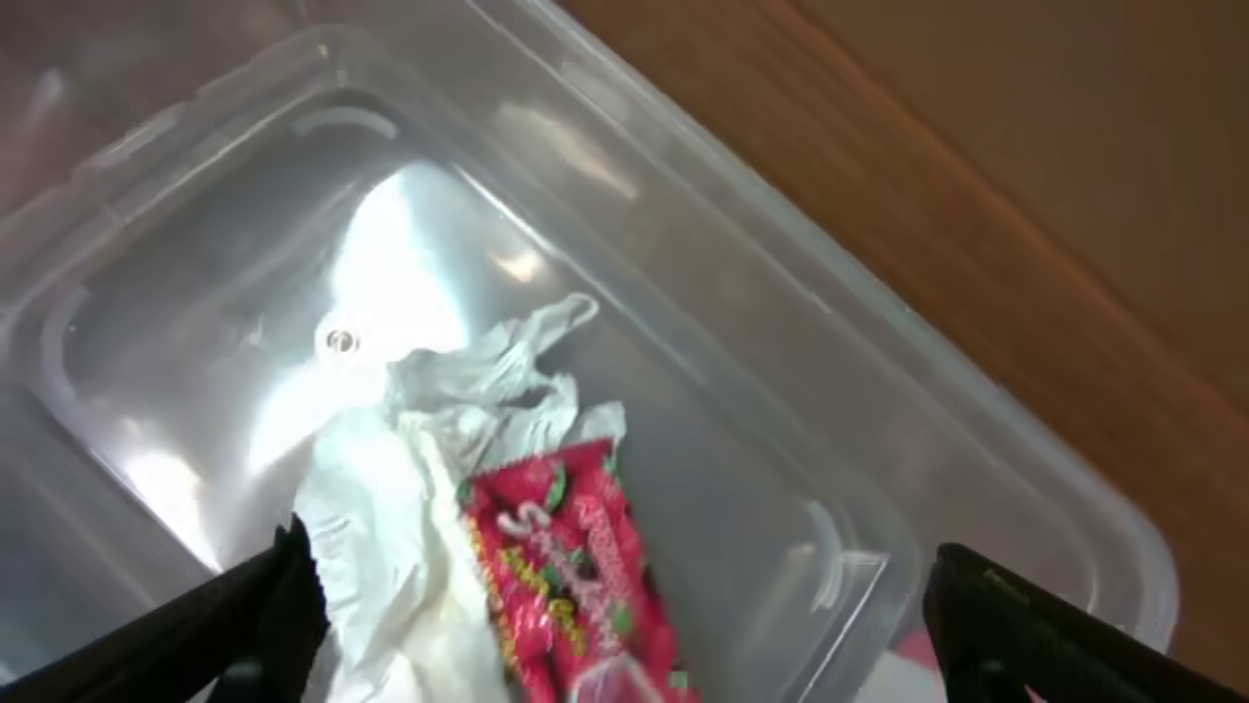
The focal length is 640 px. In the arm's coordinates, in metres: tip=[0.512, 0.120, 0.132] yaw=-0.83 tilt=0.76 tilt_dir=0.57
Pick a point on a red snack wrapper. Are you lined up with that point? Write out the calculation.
Red snack wrapper: at (576, 569)
Spot straight below the gripper: (563, 560)
Error right in the image ~ 0.004 m
Error up in the image ~ -0.002 m
Image right, in the arm's axes = (cos(yaw), sin(yaw)) = (cos(-0.83), sin(-0.83)) = (0.675, -0.738)
Image up, in the arm's axes = (-sin(yaw), cos(yaw)) = (0.738, 0.675)
Move = error right * image right + error up * image up = 0.004 * (0.675, -0.738) + (-0.002) * (0.738, 0.675) = (0.001, -0.004) m
Target = tip + move = (0.512, 0.120) + (0.001, -0.004) = (0.513, 0.116) m
Distance to move = sqrt(0.001**2 + (-0.004)**2) = 0.004 m
Lined up (within 0.02 m)? 0.004 < 0.02, so yes
